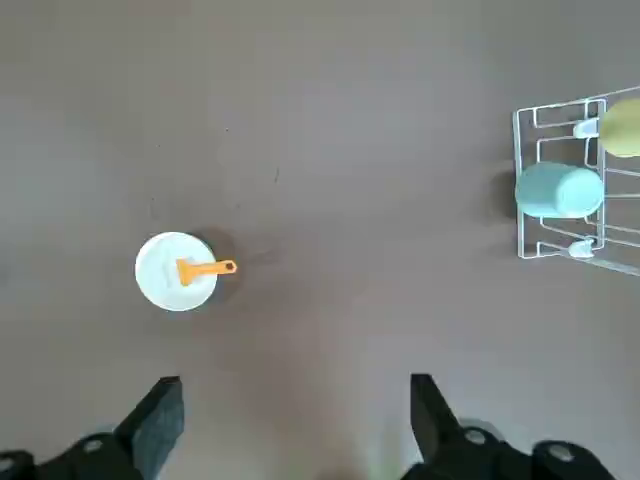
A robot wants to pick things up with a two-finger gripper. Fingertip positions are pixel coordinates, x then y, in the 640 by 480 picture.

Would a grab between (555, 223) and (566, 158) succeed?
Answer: Yes

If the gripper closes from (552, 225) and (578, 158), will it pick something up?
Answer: Yes

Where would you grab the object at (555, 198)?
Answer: [[557, 225], [569, 157]]

